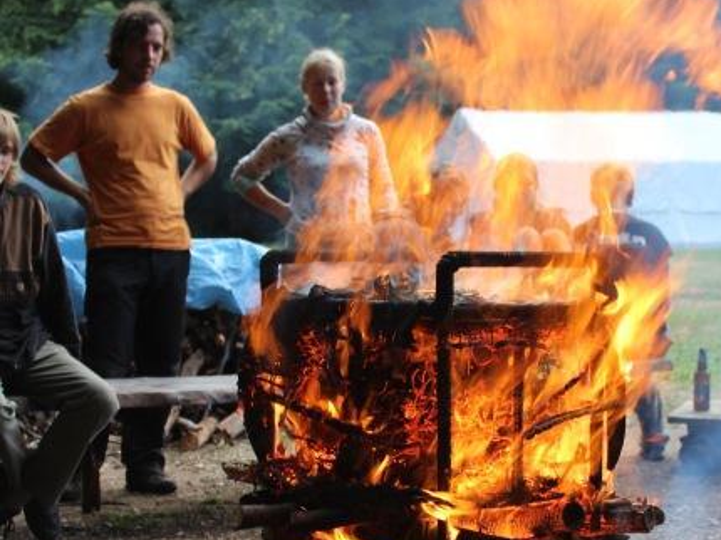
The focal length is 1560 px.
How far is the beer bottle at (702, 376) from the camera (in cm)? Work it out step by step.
Endpoints: (702, 348), (701, 413)
True size ~ 36.9 cm
Size in pixels = sqrt((702 - 701)**2 + (413 - 348)**2) = 65 px
Distance = focal length * true size / size in pixels = 1560 * 36.9 / 65 = 885.6 cm
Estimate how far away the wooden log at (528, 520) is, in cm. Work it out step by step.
Endpoints: (453, 524), (587, 508)
True size ~ 33.4 cm
Size in pixels = sqrt((587 - 453)**2 + (524 - 508)**2) = 135 px
Distance = focal length * true size / size in pixels = 1560 * 33.4 / 135 = 386.0 cm
